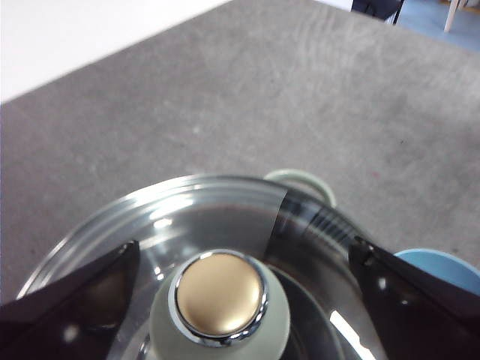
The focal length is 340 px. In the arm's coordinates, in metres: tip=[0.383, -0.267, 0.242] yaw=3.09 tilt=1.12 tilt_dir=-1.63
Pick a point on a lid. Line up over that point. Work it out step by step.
Lid: at (181, 217)
Spot straight below the gripper: (245, 288)
Gap right in the picture ≈ -0.049 m
Gap up in the picture ≈ 0.088 m
Picture right, in the arm's axes = (cos(yaw), sin(yaw)) = (cos(3.09), sin(3.09)) = (-0.999, 0.052)
Picture up, in the arm's axes = (-sin(yaw), cos(yaw)) = (-0.052, -0.999)
Move = gap right * picture right + gap up * picture up = -0.049 * (-0.999, 0.052) + 0.088 * (-0.052, -0.999) = (0.044, -0.090) m
New position = tip + move = (0.383, -0.267) + (0.044, -0.090) = (0.427, -0.357) m
Length of the move = sqrt(0.044^2 + (-0.090)^2) = 0.100 m
Lined up already (within 0.02 m)? 0.100 >= 0.02, so no
